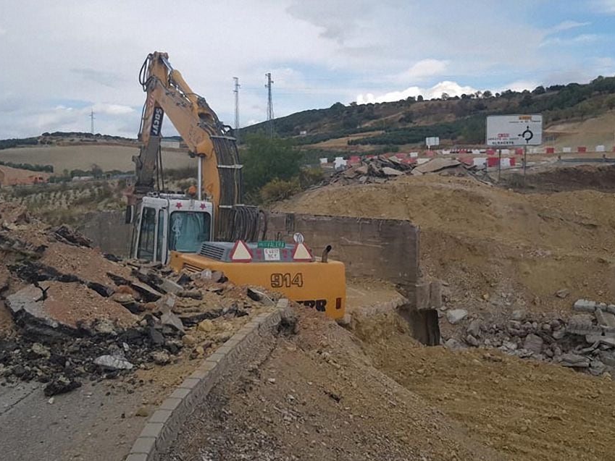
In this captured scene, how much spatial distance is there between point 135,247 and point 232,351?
661 cm

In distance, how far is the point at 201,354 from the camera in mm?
5506

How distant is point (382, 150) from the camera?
47.6m

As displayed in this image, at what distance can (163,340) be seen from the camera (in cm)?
579

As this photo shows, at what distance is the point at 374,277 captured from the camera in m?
14.0

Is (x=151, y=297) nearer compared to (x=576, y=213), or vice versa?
(x=151, y=297)

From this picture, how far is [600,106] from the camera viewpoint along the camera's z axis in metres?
48.9

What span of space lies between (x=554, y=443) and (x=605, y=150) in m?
33.0

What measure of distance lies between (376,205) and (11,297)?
43.2 feet

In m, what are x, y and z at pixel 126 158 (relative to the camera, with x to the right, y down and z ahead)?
(-12.46, -4.94, 50.52)

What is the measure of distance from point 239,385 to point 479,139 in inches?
1610

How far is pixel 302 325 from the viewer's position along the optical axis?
24.6 ft

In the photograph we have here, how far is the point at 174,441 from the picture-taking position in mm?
4084

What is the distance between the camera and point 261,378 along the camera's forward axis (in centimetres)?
551

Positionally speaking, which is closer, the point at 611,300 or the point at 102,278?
the point at 102,278

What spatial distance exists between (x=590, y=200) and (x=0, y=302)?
1622 centimetres

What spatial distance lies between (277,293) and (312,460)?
3953mm

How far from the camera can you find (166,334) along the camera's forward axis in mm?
5993

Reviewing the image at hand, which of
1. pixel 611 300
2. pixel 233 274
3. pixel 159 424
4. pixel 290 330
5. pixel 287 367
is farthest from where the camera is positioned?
pixel 611 300

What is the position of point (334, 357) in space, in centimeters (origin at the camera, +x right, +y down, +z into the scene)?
(25, 119, 678)

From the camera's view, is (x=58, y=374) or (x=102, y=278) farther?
(x=102, y=278)

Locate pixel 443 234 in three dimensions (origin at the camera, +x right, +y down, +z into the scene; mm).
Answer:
(3161, 84, 16729)

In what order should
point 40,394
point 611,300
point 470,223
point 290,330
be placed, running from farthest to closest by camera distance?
point 470,223
point 611,300
point 290,330
point 40,394
